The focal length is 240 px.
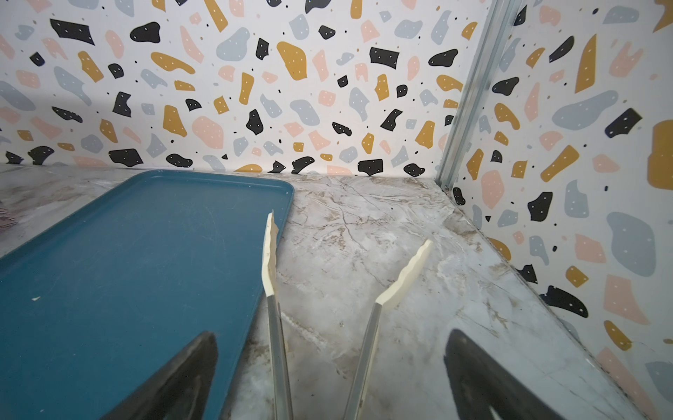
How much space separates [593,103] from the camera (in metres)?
0.28

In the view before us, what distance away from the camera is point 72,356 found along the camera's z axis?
17.9 centimetres

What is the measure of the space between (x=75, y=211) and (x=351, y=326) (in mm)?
373

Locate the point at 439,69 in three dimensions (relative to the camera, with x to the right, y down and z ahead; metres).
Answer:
(0.196, -0.237, 0.429)

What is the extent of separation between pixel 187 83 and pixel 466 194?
564 mm

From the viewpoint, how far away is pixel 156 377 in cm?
6.9

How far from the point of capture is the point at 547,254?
0.32 metres

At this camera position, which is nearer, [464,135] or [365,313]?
[365,313]

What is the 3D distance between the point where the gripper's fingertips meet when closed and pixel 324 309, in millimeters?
148

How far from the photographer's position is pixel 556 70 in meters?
0.32

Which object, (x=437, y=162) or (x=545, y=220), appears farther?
(x=437, y=162)

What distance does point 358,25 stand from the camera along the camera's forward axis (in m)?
0.39

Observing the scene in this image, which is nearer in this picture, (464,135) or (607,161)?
(607,161)

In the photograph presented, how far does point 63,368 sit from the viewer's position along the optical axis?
6.81 inches

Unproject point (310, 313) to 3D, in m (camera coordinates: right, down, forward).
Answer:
(-0.020, 0.097, 0.230)

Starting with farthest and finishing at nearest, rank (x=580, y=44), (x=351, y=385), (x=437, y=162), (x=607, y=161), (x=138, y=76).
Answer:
(x=437, y=162) → (x=138, y=76) → (x=580, y=44) → (x=607, y=161) → (x=351, y=385)

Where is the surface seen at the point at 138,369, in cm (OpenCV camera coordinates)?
(-14.4, 11.3, 17.6)

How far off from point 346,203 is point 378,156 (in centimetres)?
16.6

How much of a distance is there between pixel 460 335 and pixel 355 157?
0.44m

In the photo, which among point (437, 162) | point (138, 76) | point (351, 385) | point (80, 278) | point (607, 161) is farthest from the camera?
point (437, 162)

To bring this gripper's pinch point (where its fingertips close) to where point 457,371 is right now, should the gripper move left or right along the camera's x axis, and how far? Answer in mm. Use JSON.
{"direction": "right", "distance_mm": 47}

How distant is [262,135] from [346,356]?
0.40m

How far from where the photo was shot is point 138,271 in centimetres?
24.5

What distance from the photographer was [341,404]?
17.4cm

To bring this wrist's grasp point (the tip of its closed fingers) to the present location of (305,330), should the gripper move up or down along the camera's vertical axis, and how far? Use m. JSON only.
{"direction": "down", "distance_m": 0.055}

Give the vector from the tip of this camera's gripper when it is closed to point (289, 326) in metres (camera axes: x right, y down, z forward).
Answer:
(-0.038, 0.052, 0.124)

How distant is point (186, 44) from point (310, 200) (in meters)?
0.32
